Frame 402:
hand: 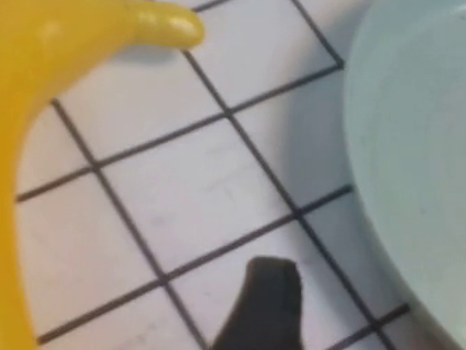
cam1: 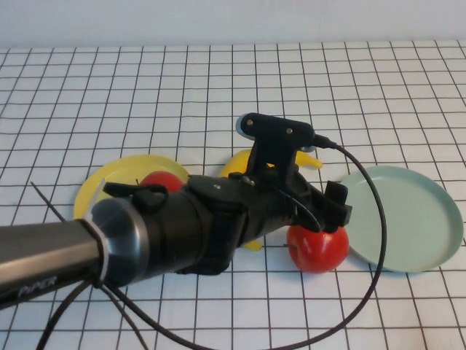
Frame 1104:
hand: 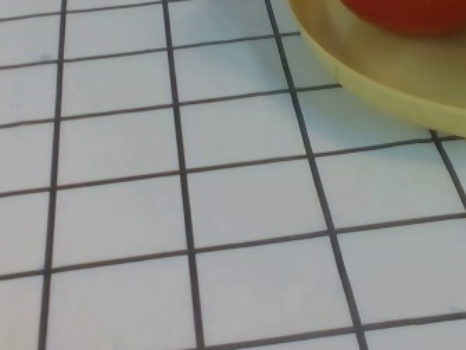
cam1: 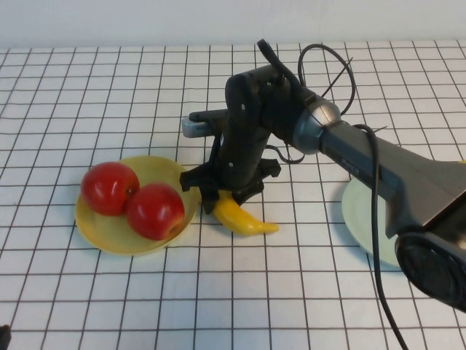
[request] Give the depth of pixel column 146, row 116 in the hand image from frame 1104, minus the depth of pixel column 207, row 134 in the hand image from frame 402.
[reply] 7.7 cm.
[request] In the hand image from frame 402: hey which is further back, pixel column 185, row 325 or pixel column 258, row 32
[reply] Pixel column 258, row 32.
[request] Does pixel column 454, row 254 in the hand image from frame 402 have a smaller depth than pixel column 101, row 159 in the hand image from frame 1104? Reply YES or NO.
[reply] YES.
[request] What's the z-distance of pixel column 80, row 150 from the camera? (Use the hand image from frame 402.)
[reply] 24.6 cm.
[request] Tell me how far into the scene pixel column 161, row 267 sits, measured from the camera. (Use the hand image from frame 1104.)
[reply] 27.8 cm.
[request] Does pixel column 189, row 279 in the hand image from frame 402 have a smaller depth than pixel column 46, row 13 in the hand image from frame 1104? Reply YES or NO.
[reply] YES.
